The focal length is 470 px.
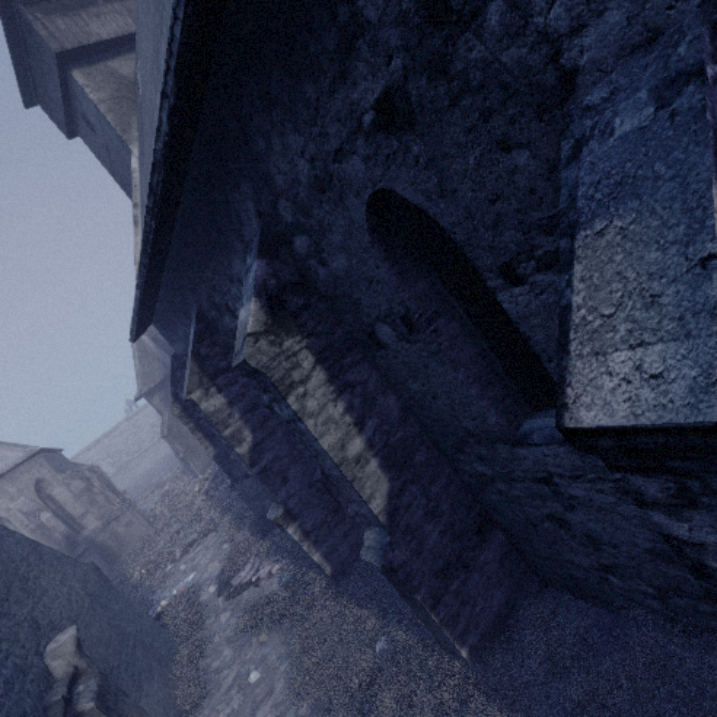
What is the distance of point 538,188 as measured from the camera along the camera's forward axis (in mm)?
2697

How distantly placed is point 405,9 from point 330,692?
818 centimetres

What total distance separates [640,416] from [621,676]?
436 cm

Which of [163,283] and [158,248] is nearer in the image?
[158,248]

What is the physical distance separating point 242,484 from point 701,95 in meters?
14.0

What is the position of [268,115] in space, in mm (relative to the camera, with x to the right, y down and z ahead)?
(-756, -2088, 4067)

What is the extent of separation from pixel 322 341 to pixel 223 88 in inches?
105

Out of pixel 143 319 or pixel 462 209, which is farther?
pixel 143 319

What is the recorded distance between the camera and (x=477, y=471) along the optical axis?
5485mm

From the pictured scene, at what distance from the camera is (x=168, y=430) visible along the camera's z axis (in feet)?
111

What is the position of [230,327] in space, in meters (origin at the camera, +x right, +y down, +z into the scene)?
(-2.25, -0.57, 8.58)

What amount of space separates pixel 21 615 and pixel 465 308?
8.52 meters

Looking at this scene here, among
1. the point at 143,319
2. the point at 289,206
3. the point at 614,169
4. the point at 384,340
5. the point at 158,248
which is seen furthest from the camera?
the point at 143,319

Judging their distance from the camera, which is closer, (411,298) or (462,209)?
(462,209)

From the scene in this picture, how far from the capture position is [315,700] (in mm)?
7087

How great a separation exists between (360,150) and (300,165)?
2.73ft

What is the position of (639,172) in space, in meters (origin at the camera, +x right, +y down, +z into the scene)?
(1.16, -0.77, 1.83)

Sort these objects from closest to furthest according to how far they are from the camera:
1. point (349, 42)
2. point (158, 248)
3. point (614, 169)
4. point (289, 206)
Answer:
point (614, 169), point (349, 42), point (289, 206), point (158, 248)

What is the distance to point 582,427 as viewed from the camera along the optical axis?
1.83 metres

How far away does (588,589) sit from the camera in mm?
5406

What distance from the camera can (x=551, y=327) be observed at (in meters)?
3.29

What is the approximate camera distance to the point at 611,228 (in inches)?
74.7

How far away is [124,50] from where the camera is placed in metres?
13.6
